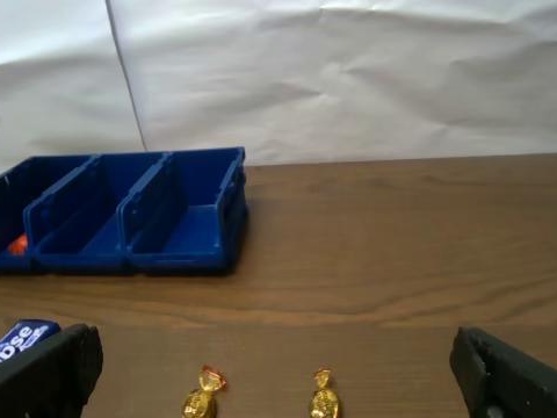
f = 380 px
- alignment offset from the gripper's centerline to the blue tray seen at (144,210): left by 15 centimeters and down by 11 centimeters
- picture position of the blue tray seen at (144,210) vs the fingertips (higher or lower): higher
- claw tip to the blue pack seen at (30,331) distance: 30 centimeters
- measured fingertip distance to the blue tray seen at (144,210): 33 centimeters
